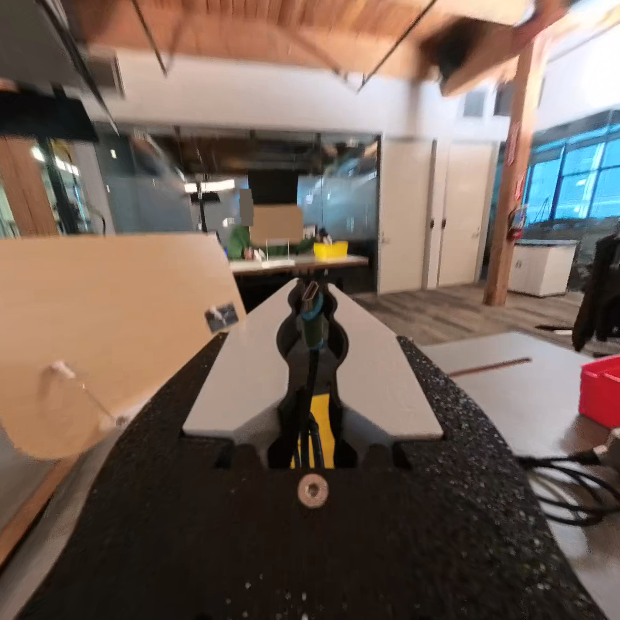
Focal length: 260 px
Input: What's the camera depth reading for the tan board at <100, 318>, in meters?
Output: 0.32
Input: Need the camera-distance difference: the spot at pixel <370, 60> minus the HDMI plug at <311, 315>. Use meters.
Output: 3.31
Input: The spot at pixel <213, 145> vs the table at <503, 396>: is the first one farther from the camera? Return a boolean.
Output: True
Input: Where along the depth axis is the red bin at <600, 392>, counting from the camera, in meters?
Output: 0.47
